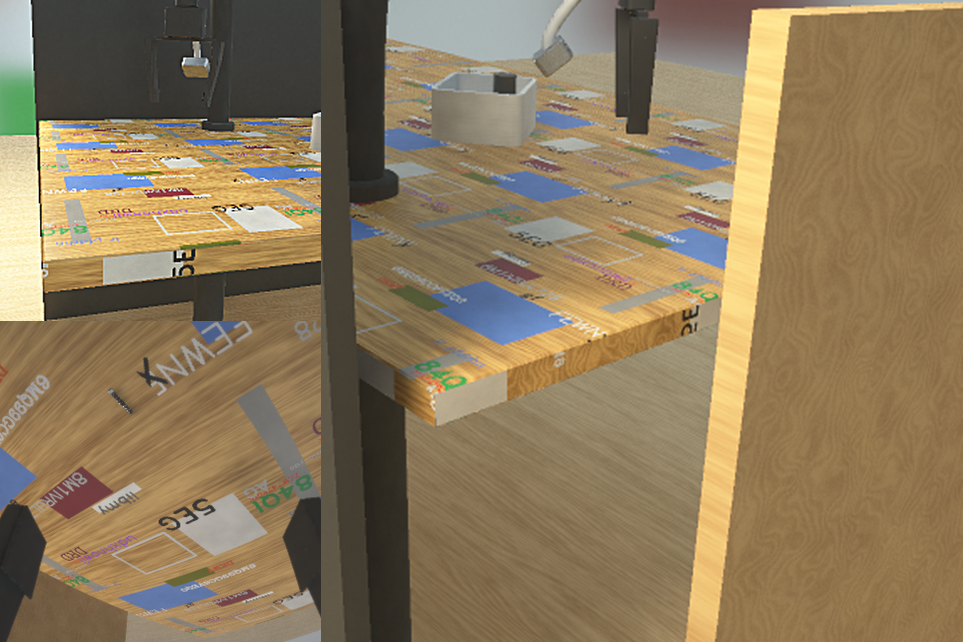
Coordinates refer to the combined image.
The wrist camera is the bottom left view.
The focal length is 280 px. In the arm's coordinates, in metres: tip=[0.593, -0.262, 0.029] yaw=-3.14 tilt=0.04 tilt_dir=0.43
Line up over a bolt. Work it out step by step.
Bolt: at (119, 400)
Spot straight below the gripper: (166, 407)
Offset right in the picture ~ -0.029 m
Offset up in the picture ~ 0.007 m
Picture right, in the arm's axes = (cos(yaw), sin(yaw)) = (cos(-3.14), sin(-3.14)) = (-1.000, -0.002)
Picture up, in the arm's axes = (-sin(yaw), cos(yaw)) = (0.002, -1.000)
Move = offset right * picture right + offset up * picture up = -0.029 * (-1.000, -0.002) + 0.007 * (0.002, -1.000) = (0.029, -0.007) m
New position = tip + move = (0.593, -0.262) + (0.029, -0.007) = (0.622, -0.269) m
Distance to move = sqrt(0.029**2 + (-0.007)**2) = 0.030 m
Lined up before moving (within 0.02 m)? 0.030 >= 0.02, so no
